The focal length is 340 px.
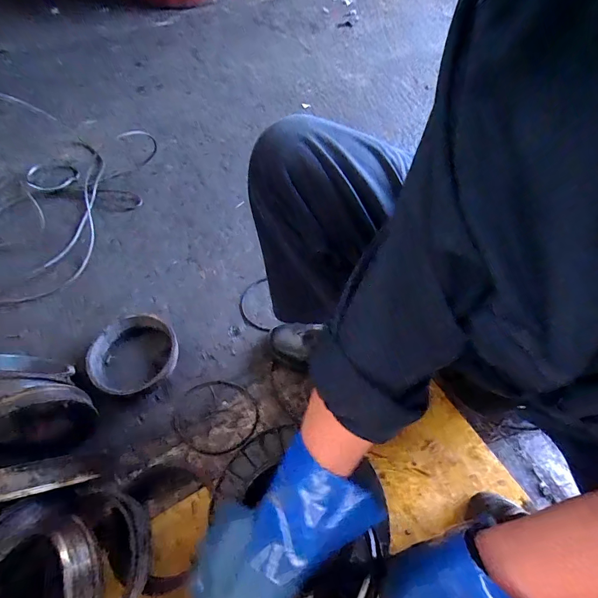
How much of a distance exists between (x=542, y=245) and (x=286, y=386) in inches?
22.96

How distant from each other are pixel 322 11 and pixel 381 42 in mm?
268

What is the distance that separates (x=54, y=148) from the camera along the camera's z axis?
3.610ft

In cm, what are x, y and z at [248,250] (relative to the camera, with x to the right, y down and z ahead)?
(-13.3, -12.8, 89.9)

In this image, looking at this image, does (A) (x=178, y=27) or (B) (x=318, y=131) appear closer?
(B) (x=318, y=131)

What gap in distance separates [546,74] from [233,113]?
1197 mm

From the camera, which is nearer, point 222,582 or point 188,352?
point 222,582

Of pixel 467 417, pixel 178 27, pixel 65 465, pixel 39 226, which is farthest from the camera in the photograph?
pixel 178 27

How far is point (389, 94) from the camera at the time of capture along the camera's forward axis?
115.7 centimetres

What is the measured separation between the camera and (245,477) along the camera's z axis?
50.5 cm

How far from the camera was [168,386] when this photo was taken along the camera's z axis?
70.7cm

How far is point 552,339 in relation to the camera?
0.202m

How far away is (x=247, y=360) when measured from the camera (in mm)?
733

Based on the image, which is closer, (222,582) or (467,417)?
(222,582)

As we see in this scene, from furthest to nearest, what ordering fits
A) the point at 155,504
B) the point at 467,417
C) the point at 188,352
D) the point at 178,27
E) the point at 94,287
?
the point at 178,27, the point at 94,287, the point at 188,352, the point at 467,417, the point at 155,504

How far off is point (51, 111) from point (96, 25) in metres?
0.520

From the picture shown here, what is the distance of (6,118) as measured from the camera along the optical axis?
3.429ft

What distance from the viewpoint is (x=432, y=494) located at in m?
0.583

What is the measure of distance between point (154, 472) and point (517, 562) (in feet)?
1.826

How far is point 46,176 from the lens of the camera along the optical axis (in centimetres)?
105.5

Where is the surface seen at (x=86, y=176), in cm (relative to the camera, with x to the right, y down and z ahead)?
(-62.7, -36.0, 101.3)

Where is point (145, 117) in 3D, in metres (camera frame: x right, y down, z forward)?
(-0.514, -0.608, 1.147)

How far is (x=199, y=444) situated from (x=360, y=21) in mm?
1506
